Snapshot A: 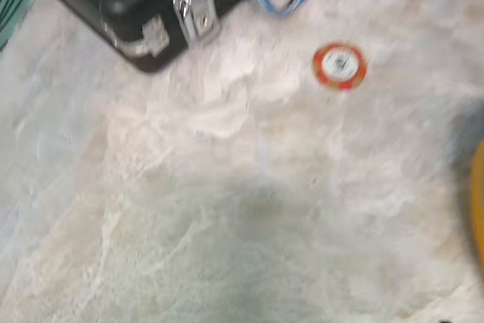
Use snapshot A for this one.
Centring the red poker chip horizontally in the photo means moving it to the left.
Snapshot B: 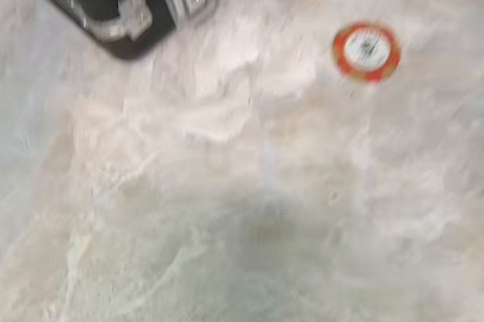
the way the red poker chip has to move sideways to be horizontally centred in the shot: left.
